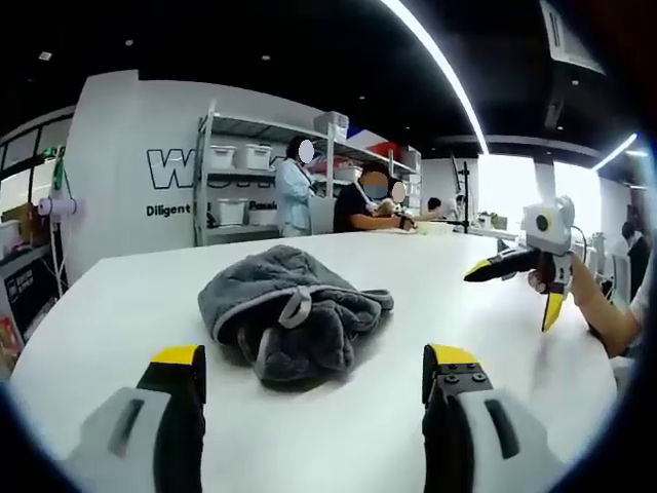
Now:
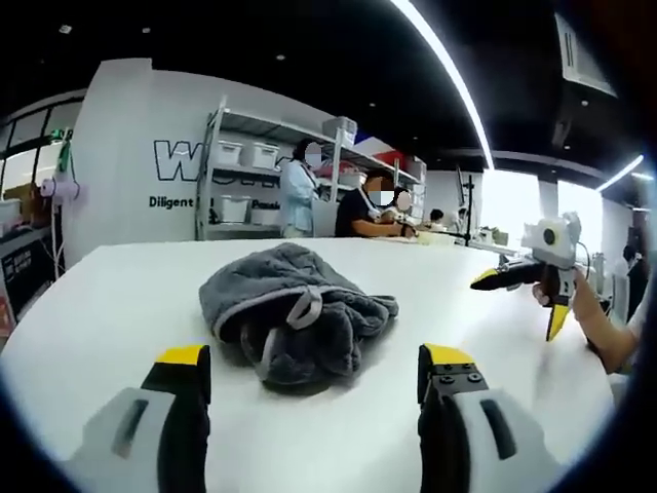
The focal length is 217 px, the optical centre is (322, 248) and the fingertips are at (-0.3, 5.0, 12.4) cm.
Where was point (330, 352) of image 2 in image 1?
[322, 349]
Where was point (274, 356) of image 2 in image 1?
[269, 355]
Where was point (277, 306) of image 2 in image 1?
[270, 307]
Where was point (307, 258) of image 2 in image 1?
[299, 258]
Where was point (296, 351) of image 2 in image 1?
[289, 349]
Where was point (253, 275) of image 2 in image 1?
[247, 279]
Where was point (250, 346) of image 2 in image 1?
[248, 346]
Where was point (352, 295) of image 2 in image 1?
[342, 293]
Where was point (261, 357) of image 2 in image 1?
[256, 356]
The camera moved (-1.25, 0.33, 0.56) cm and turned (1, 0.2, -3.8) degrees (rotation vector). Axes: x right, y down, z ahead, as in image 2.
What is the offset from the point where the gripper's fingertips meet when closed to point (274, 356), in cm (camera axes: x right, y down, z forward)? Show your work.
In image 1: (269, 355)
Lens distortion: too large to triangulate
Depth ≈ 14.6 cm
Right of the camera ≈ -3.6 cm
Down from the camera ≈ 8.1 cm
From the fingertips = (right, down, depth) - fingertips = (-3.6, 8.1, 14.6) - (-0.3, 5.0, 12.4) = (-3.3, 3.1, 2.2) cm
Between the fingers? no
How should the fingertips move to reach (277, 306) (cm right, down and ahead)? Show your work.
In image 1: (270, 307)
Lens distortion: too large to triangulate
Depth ≈ 17.2 cm
Right of the camera ≈ -3.7 cm
Down from the camera ≈ 4.8 cm
From the fingertips = (right, down, depth) - fingertips = (-3.7, 4.8, 17.2) - (-0.3, 5.0, 12.4) = (-3.4, -0.2, 4.8) cm
Between the fingers? no
